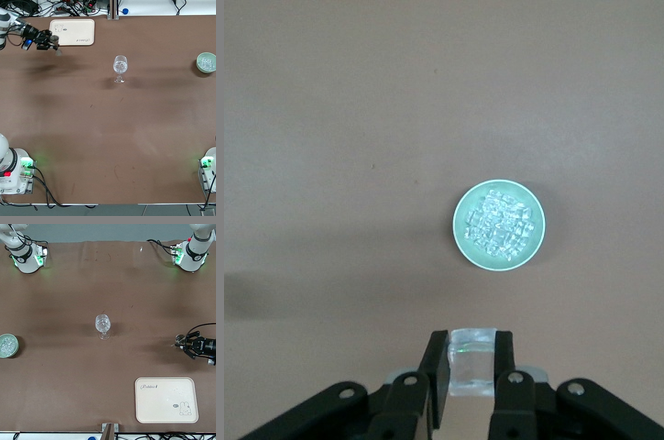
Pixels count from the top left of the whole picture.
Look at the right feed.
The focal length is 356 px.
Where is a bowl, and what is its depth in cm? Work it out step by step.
Pixel: (498, 223)
Endpoints: (452, 225), (545, 225)
Apparent size = 545 − 452 = 93 px
True size ≈ 13.9 cm
Depth = focal length × true size / apparent size = 356 × 13.9 / 93 = 53.2 cm
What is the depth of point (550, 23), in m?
0.537
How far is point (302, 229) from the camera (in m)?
0.570
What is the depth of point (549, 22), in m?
0.536
